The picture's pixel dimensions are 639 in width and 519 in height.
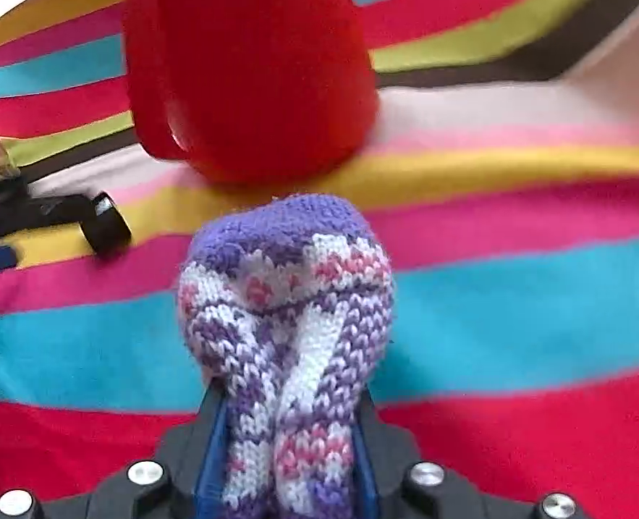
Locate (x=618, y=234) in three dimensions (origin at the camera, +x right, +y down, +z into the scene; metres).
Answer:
(0.136, -0.013, 0.169)

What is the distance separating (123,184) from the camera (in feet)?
0.991

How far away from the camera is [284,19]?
0.181 meters

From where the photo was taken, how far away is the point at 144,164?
313 mm

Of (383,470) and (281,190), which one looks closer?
(383,470)

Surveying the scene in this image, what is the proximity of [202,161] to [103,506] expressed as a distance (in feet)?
0.638

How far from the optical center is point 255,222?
12.2 cm

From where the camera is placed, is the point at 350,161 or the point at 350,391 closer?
the point at 350,391

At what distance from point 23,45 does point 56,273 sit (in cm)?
37.8

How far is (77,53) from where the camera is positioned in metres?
0.417

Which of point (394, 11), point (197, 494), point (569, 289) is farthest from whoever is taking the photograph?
point (394, 11)

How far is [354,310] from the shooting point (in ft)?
0.353

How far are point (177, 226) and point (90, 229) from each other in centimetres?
5.1

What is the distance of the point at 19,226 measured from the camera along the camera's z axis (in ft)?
0.522

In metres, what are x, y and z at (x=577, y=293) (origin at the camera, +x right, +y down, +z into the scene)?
(0.106, 0.012, 0.161)

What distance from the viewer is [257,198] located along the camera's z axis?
0.242m

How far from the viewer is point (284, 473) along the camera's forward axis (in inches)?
3.44

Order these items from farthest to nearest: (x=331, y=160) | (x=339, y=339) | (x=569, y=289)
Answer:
(x=331, y=160) > (x=569, y=289) > (x=339, y=339)

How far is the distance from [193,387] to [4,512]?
120 millimetres

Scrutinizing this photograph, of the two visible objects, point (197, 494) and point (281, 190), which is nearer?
point (197, 494)

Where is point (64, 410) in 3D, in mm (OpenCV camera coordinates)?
(-122, 71, 178)

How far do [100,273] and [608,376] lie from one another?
26.2 cm

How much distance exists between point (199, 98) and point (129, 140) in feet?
0.632
